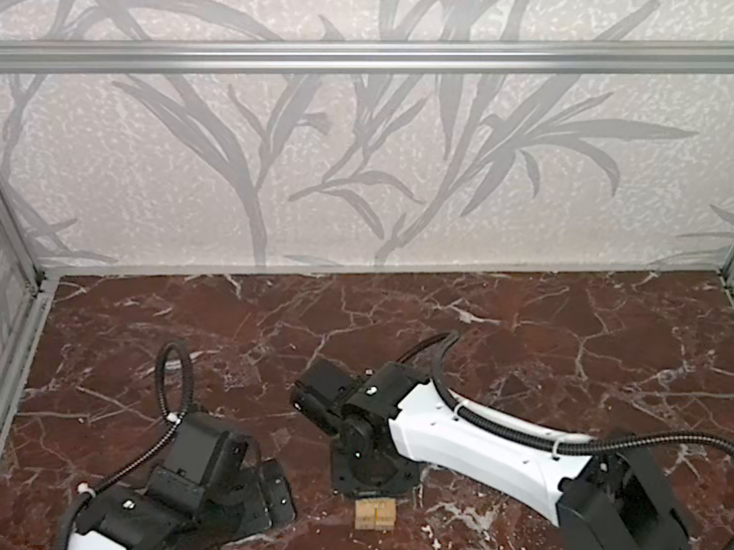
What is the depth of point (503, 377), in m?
1.106
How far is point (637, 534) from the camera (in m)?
0.571
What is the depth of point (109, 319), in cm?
117.8
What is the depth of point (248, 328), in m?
1.175
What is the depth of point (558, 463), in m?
0.572
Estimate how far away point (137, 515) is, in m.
0.583
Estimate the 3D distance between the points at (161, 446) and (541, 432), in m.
0.325
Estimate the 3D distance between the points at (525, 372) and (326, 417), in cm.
46.6
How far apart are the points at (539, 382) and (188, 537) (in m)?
0.662
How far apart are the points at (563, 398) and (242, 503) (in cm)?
54.5
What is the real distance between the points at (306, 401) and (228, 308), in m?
0.458
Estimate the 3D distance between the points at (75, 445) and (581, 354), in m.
0.758
